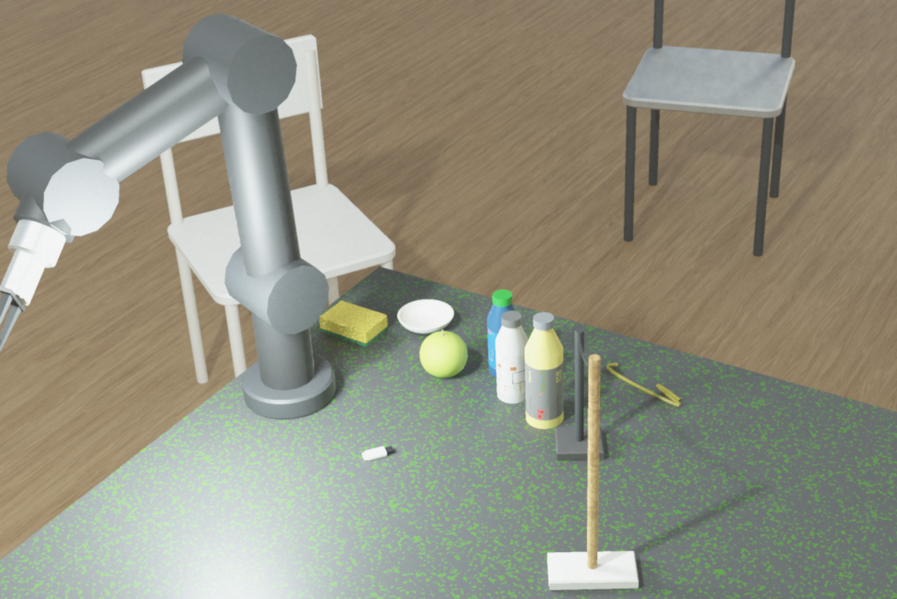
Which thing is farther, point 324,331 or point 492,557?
point 324,331

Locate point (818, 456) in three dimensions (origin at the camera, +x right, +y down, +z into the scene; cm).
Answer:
(52.9, 22.4, 200.0)

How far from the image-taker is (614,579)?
177.9 centimetres

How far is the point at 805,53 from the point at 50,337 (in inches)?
121.07

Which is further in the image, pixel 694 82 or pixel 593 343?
pixel 694 82

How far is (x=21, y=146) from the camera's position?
1.905 m

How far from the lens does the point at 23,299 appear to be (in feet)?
6.069

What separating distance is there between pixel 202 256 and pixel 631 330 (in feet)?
3.877

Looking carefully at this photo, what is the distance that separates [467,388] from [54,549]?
2.179 feet

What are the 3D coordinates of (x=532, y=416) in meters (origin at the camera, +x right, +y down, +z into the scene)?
(0.125, 0.175, 2.084)

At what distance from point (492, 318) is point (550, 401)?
0.177 metres

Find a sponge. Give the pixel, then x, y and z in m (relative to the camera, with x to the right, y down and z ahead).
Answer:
(353,323), at (-0.157, 0.040, 2.308)

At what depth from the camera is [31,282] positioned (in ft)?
6.080

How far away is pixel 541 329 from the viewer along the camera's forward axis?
6.598 feet

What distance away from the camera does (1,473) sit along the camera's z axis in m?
3.311

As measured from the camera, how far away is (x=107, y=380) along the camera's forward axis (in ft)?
11.916

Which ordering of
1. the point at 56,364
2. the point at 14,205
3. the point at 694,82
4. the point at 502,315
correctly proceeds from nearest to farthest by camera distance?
the point at 502,315 → the point at 56,364 → the point at 694,82 → the point at 14,205

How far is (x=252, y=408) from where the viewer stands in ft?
7.050
